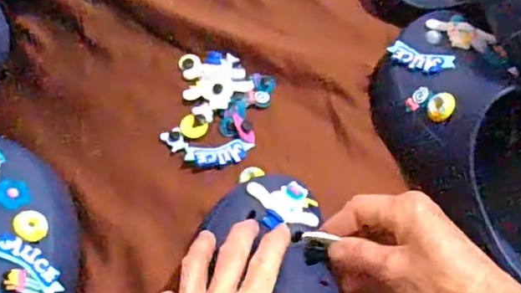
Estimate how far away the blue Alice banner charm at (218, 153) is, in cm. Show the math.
Edge pixels: (182, 158), (254, 146)
Real size ≈ 6.5 cm
Size in the image = √((254 - 182)² + (158 - 146)²) = 73 px
Focal length ≈ 550 px
Distance from the camera = focal length · real size / size in the image = 550 · 6.5 / 73 = 49.0 cm
